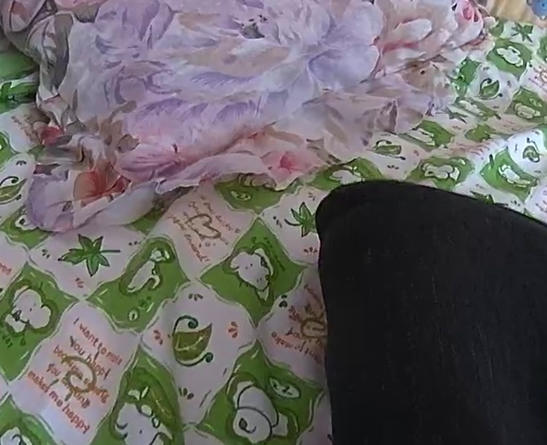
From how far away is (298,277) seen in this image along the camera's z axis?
23.0 cm

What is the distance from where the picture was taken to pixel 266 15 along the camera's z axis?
308 mm

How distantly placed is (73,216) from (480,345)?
7.73 inches

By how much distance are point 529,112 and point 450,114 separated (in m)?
0.09

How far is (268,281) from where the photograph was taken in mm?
223

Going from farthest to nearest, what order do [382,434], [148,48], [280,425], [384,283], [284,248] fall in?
[148,48] → [284,248] → [280,425] → [384,283] → [382,434]

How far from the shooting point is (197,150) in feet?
0.89

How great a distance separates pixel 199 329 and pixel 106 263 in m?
0.06

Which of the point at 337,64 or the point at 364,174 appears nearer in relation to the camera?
the point at 364,174

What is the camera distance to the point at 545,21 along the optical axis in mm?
459

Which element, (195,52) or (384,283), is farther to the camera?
(195,52)

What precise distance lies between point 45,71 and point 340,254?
240mm

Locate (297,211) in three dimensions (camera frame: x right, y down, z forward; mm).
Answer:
(12, -5, 260)

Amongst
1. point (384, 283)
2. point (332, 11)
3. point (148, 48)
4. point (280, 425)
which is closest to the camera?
point (384, 283)

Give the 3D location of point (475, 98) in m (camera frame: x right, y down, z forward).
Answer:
(0.173, -0.118, 0.417)

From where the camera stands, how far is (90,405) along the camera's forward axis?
16.8 centimetres

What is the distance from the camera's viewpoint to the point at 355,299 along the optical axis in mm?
153

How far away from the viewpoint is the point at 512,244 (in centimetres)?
15.9

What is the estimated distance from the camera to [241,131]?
0.952 ft

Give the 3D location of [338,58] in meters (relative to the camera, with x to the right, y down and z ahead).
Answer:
(0.041, -0.120, 0.352)

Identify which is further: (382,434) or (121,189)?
(121,189)

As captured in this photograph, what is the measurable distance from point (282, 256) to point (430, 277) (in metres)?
0.10
